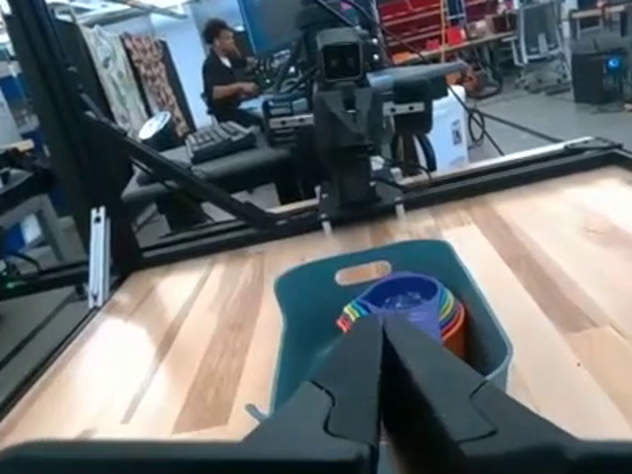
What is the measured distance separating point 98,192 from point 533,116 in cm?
474.3

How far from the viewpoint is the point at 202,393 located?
44.9 centimetres

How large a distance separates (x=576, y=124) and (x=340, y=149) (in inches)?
163.50

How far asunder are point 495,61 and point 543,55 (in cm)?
42.7

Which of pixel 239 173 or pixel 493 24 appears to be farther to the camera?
pixel 493 24

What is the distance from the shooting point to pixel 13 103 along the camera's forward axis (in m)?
3.943

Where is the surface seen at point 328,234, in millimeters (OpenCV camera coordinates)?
(19, -3, 750)

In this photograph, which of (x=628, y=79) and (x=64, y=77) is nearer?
(x=64, y=77)

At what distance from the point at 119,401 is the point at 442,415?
1.525ft

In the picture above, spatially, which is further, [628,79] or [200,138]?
[628,79]

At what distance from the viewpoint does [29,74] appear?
0.697 meters

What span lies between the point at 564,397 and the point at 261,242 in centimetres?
52.1

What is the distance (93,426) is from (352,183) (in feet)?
1.533

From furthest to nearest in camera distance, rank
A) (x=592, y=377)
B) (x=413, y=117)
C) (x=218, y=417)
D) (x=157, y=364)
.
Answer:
(x=413, y=117) → (x=157, y=364) → (x=218, y=417) → (x=592, y=377)

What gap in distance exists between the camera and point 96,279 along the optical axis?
72.4 centimetres

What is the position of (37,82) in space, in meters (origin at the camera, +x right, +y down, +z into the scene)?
(-0.369, -0.205, 0.701)

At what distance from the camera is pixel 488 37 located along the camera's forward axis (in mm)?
4892

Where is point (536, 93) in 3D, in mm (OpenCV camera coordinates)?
(2231, -1444, 5188)

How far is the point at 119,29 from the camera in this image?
4.760m

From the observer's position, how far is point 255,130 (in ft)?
4.232

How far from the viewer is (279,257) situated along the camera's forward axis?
0.715 m

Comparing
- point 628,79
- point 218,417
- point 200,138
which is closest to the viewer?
point 218,417

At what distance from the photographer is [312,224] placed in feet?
2.537
